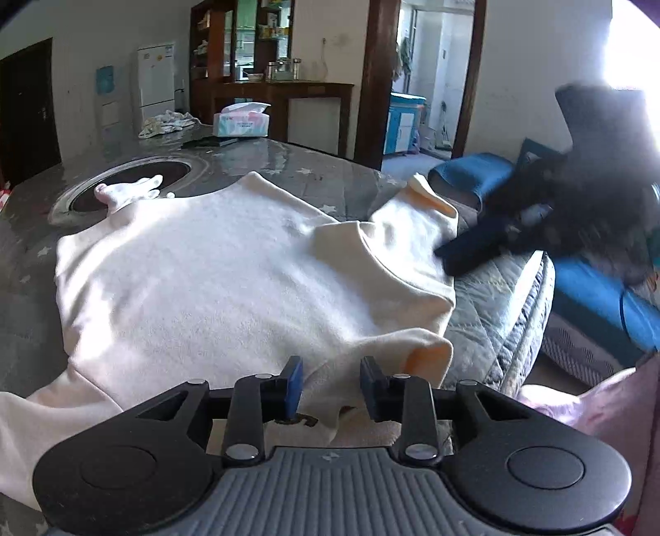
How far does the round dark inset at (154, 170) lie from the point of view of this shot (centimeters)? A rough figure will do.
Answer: 48 cm.
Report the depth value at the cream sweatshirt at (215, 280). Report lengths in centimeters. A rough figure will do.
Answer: 23 cm.
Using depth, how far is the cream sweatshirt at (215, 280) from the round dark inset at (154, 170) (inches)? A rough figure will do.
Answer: 16 in.
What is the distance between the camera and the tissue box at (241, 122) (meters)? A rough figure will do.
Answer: 0.59 m.
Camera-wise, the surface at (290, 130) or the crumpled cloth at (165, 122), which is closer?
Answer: The crumpled cloth at (165, 122).
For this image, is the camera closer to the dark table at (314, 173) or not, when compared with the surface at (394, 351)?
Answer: No.
